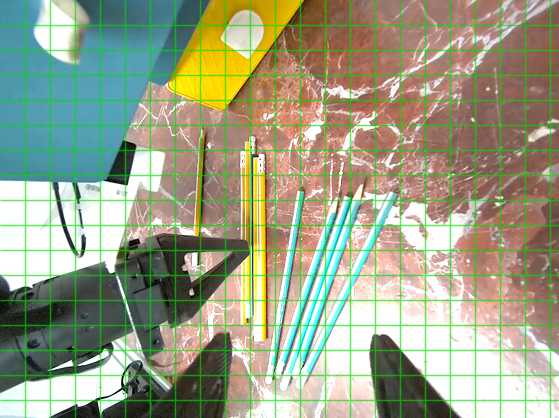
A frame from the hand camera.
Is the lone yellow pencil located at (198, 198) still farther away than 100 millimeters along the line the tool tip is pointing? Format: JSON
{"estimate": true}
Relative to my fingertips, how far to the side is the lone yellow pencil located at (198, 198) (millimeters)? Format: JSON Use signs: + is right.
{"right_mm": -145}
